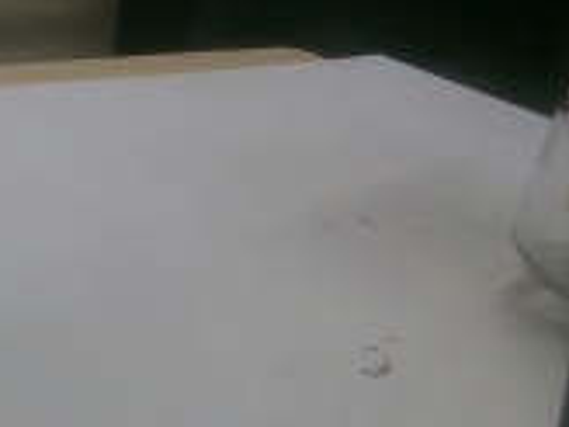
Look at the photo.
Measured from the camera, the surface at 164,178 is 38 cm away.
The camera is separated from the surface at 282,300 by 31 cm.
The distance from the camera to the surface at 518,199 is 48 cm.
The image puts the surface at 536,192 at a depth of 33 cm.
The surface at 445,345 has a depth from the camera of 31 cm.
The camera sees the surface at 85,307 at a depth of 27 cm.
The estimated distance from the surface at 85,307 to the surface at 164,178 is 13 cm.
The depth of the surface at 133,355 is 25 cm.
